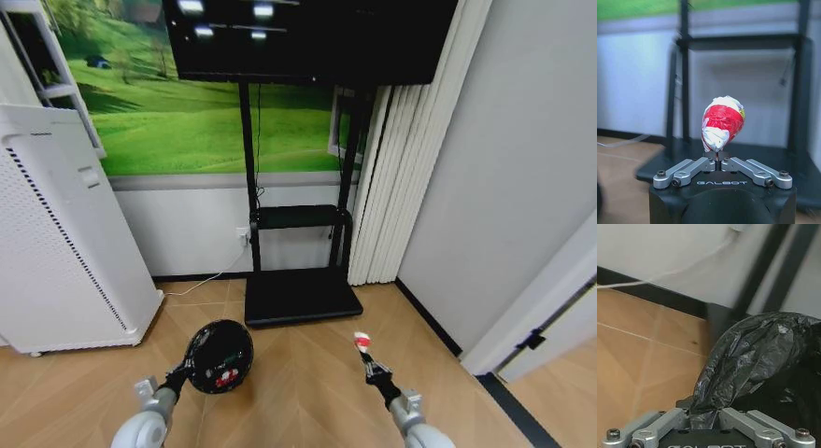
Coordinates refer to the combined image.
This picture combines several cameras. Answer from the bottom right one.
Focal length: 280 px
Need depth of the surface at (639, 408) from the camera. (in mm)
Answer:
Roughly 556 mm from the viewpoint.
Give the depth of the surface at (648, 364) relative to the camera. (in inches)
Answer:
27 in from the camera.
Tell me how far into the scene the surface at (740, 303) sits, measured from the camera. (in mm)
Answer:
Its depth is about 836 mm.
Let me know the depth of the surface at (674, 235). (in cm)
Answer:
Around 86 cm.
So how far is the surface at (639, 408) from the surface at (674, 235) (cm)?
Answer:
About 55 cm apart.
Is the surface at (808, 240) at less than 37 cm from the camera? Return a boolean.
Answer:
False
